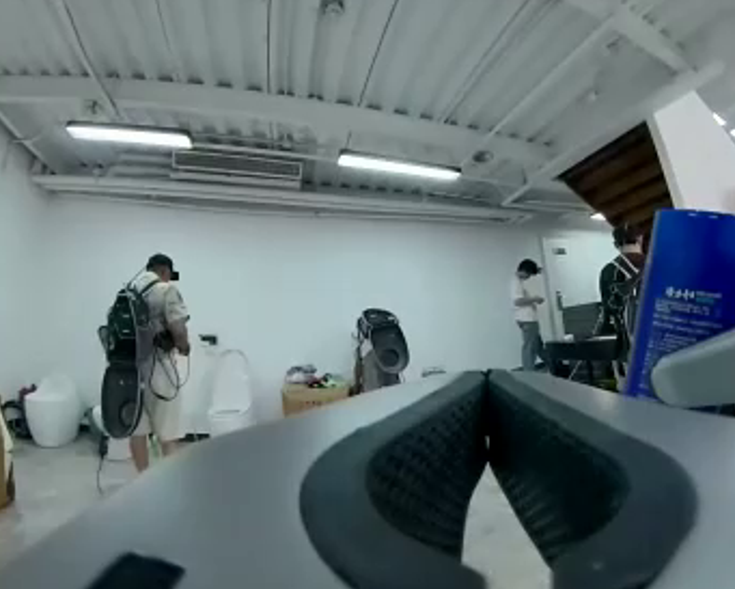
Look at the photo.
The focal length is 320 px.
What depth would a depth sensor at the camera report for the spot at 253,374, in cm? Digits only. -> 343
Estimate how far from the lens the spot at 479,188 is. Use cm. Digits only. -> 379
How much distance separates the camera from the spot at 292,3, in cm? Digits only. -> 143
